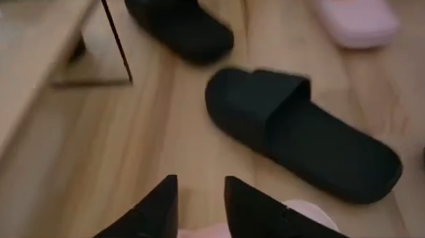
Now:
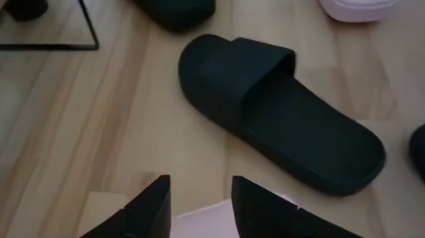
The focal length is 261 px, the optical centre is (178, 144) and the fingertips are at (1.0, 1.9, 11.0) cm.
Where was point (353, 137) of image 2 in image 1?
[370, 150]
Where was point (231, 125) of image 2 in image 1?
[257, 145]
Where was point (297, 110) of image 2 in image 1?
[316, 129]
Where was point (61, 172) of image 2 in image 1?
[108, 190]
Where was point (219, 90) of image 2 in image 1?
[245, 115]
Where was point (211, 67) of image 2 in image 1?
[235, 96]
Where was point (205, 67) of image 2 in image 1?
[229, 96]
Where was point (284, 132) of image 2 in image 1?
[306, 149]
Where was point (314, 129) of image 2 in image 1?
[333, 145]
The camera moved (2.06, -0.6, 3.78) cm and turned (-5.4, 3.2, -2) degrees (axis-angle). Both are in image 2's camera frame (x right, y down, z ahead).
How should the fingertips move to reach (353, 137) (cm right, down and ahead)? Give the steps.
Match in image 1: (370, 150)
Lens distortion: small
With the camera's turn undone = (370, 150) rotated by (5.4, -3.2, 2) degrees = (349, 132)
Shift in y = 132 - 137 = -5 px, too small to triangulate
Depth by eye ≈ 24.2 cm
Right of the camera ≈ 16.5 cm
Down from the camera ≈ -0.7 cm
From the fingertips = (right, down, depth) - fingertips = (16.5, -0.7, 24.2) - (1.0, 1.9, 11.0) = (15.5, -2.6, 13.2) cm
If I closed now, would that point be between the fingertips? no
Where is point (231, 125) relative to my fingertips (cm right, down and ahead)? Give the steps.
Match in image 1: (257, 145)
Lens distortion: small
With the camera's turn undone = (257, 145) rotated by (5.4, -3.2, 2) degrees = (242, 123)
Shift in x = 242 - 231 = 11 px
Pixels from centre = 242 - 178 = 64 px
Depth = (focal length * move right - pixels from centre * move ahead) / shift = (261 * 2.06 - 64 * 3.78) / 11 = (537.66 - 241.92) / 11 = 295.74 / 11 = 26.9 cm
Right of the camera = (x - centre x) * depth / focal length = (231 - 178) * 26.9 / 261 = 5.5 cm
Down from the camera = (y - centre y) * depth / focal length = (125 - 144) * 26.9 / 261 = -2.0 cm
From the fingertips = (right, down, depth) - fingertips = (5.5, -2.0, 26.9) - (1.0, 1.9, 11.0) = (4.5, -3.9, 15.9) cm
If I closed now, would that point be between the fingertips? no
